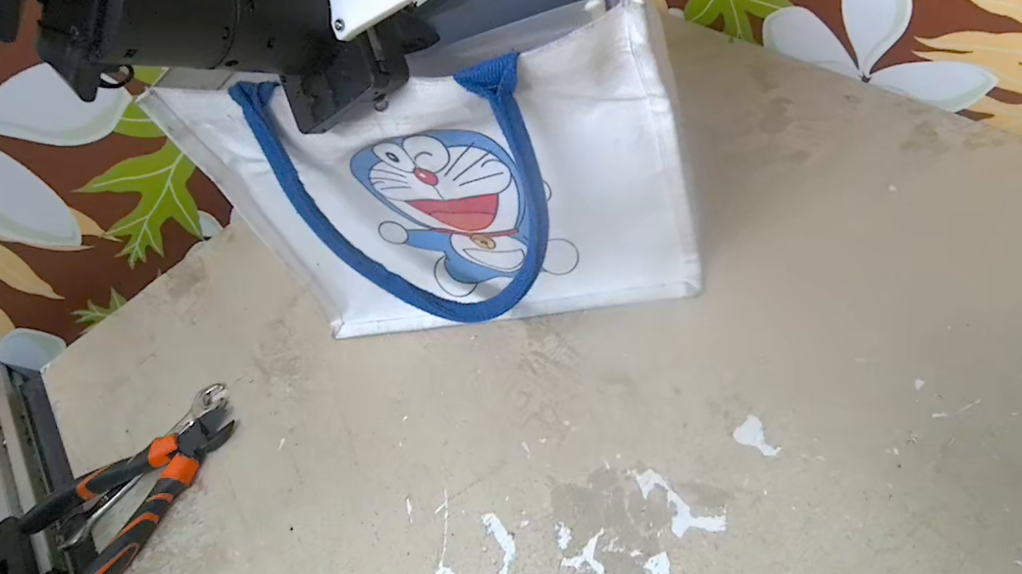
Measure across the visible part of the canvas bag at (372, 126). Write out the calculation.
True size: about 31.2 cm
Edges: (187, 155), (670, 81)
Apparent size = sqrt((670 - 187)^2 + (155 - 81)^2) = 489 px
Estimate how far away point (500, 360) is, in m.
0.52
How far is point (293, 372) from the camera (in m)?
0.56
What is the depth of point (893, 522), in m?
0.38
